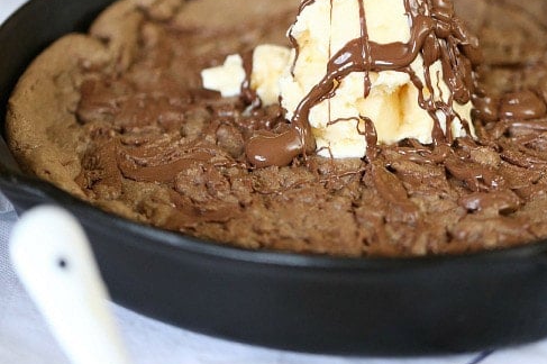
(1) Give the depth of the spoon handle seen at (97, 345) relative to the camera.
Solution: roughly 49.9cm
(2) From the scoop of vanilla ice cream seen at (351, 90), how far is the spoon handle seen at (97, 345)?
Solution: roughly 16.2cm
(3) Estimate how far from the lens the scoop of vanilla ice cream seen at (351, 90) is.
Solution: roughly 62.6cm
